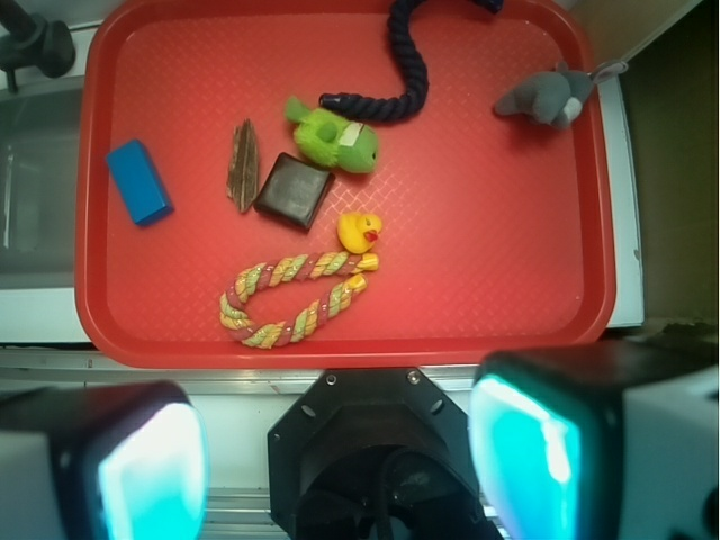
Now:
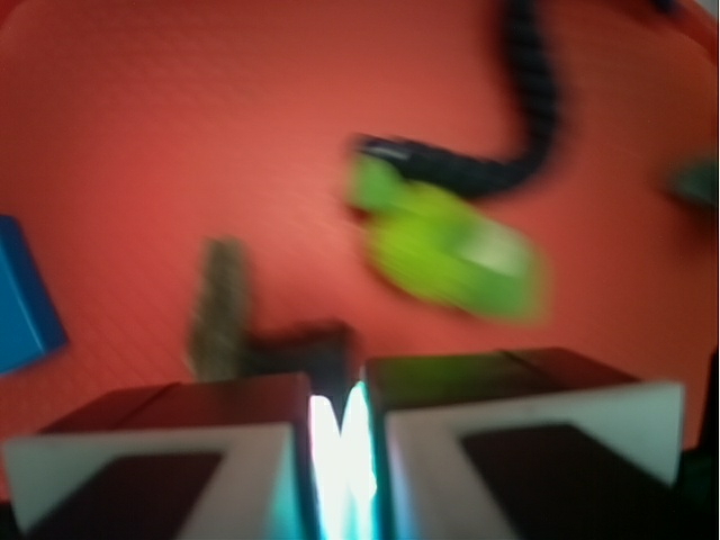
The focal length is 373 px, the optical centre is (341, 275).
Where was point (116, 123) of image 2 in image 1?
[198, 95]
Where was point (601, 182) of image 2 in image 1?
[453, 112]
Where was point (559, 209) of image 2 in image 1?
[430, 127]
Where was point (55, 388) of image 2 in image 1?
[162, 232]
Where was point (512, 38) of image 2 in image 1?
[395, 42]
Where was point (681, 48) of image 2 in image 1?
[506, 36]
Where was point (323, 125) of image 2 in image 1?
[304, 92]
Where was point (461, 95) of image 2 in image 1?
[374, 73]
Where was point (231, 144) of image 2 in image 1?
[257, 103]
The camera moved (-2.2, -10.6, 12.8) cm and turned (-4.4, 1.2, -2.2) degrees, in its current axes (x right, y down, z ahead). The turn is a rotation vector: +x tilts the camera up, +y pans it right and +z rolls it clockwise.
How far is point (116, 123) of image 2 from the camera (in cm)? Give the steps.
Same point in image 1: (198, 95)
Lens distortion: too large to triangulate
Depth ≈ 14.3 cm
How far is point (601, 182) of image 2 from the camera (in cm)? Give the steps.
Same point in image 1: (453, 112)
Lens distortion: too large to triangulate
Depth ≈ 15.0 cm
